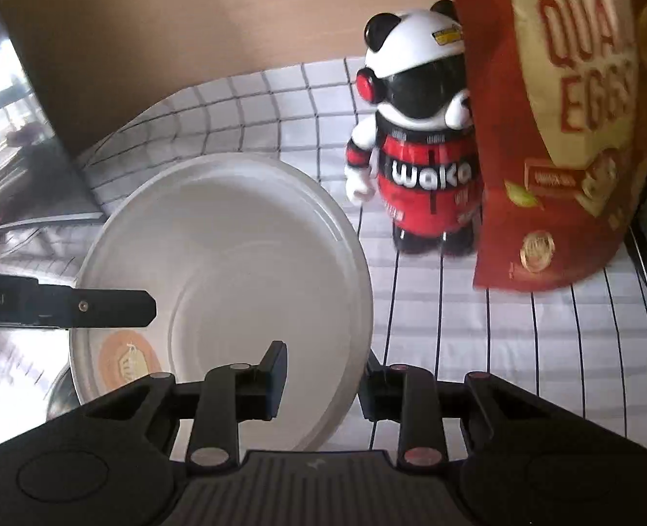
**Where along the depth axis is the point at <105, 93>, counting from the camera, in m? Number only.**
0.406

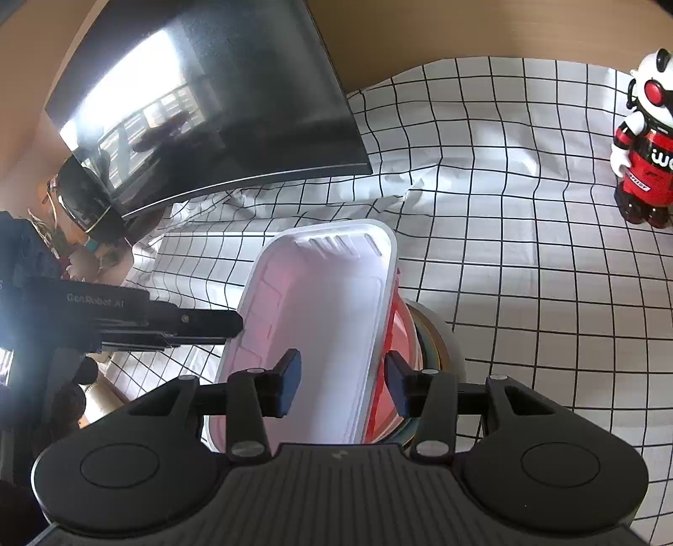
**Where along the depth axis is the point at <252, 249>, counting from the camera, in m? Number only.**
0.456

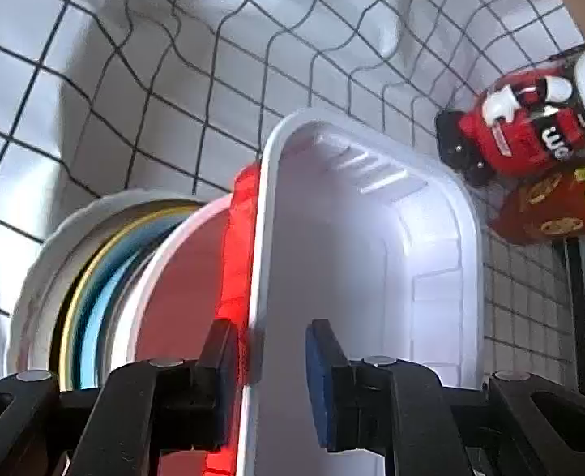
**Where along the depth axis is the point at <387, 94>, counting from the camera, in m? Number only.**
0.566

